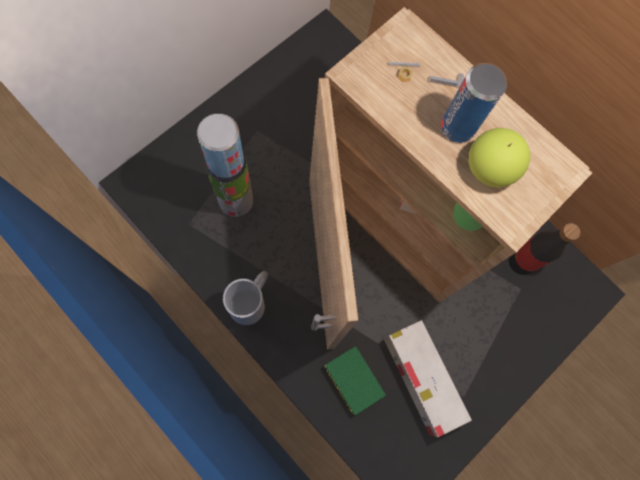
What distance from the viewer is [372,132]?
1.005 metres

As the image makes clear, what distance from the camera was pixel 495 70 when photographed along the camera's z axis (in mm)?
737

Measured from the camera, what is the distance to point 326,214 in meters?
0.947

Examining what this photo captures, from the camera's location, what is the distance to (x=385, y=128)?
85.5cm

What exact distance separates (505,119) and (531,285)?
0.503m

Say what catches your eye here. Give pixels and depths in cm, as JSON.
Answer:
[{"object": "box", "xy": [427, 379], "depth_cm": 111.8}, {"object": "sponge", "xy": [354, 381], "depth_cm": 114.6}]

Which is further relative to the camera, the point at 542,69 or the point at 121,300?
the point at 542,69

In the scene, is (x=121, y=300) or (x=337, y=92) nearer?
(x=337, y=92)

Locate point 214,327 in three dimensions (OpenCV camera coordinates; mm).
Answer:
(-385, 319, 2128)

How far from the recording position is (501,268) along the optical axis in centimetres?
125.7

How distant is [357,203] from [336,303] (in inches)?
15.72

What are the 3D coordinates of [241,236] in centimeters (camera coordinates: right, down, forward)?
(-16.8, -0.7, 124.5)

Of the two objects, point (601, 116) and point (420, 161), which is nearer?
point (420, 161)

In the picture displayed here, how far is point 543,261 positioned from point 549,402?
1191mm

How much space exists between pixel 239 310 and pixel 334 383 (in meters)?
0.243

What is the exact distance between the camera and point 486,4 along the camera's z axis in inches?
51.67

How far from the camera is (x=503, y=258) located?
0.858m

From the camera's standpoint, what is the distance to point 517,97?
144.7 centimetres
